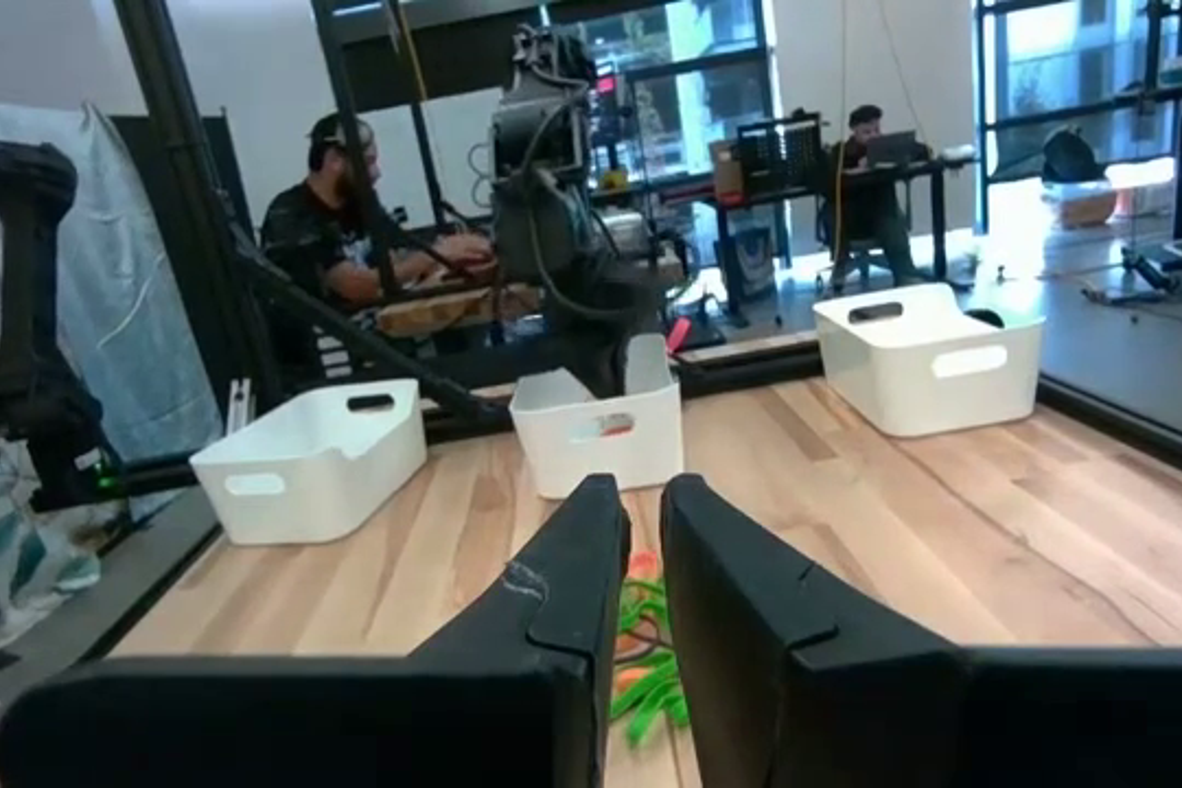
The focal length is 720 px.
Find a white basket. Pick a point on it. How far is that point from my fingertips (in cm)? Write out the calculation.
Where the fingertips would meet: at (654, 517), depth ≈ 10.9 cm
White basket: at (303, 471), depth ≈ 56.8 cm
Forward = object depth - fingertip depth = 56.8 - 10.9 = 45.9 cm
Right of the fingertips ≈ -23.5 cm
Down from the fingertips ≈ 4.2 cm
Distance = √(forward² + right² + down²) = √(45.9² + (-23.5)² + 4.2²) = 51.7 cm
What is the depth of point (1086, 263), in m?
3.597
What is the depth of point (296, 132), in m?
3.445
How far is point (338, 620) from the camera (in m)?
0.472
